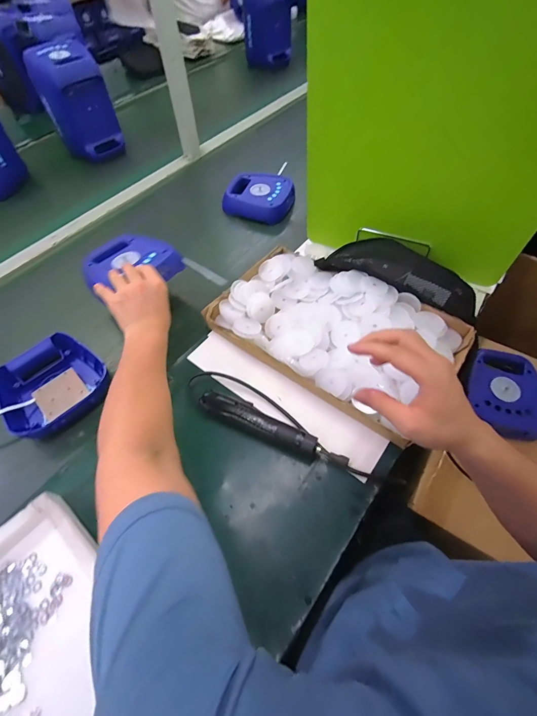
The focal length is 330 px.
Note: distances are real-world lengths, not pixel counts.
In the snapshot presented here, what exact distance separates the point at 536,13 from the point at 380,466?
550 millimetres

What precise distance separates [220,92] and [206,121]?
0.14 meters

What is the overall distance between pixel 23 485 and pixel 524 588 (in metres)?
0.66

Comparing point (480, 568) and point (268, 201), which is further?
point (268, 201)

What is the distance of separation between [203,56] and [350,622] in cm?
193.4

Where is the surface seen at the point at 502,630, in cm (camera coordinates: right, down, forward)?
(17.8, 20.8, 25.0)

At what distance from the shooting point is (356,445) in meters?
0.51

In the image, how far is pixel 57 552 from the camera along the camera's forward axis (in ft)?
1.41

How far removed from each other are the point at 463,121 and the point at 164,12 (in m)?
0.72

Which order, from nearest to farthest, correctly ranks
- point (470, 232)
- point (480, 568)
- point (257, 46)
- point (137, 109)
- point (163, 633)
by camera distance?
1. point (163, 633)
2. point (480, 568)
3. point (470, 232)
4. point (257, 46)
5. point (137, 109)

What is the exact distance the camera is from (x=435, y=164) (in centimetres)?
67.0

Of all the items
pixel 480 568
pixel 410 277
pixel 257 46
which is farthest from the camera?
pixel 257 46

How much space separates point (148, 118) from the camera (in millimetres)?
1503

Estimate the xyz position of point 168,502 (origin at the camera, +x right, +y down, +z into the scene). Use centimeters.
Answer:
(-8.2, 11.9, 27.0)

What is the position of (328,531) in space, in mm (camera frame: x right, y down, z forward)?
(81, 236, 446)

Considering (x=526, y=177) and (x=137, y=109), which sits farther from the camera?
(x=137, y=109)

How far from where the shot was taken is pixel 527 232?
2.105ft

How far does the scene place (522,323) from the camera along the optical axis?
45.24 inches

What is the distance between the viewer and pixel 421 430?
0.32 m

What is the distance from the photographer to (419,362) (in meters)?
0.33

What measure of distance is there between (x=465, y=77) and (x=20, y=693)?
37.97 inches

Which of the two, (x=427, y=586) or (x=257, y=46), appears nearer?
(x=427, y=586)

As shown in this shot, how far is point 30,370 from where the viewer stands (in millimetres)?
597
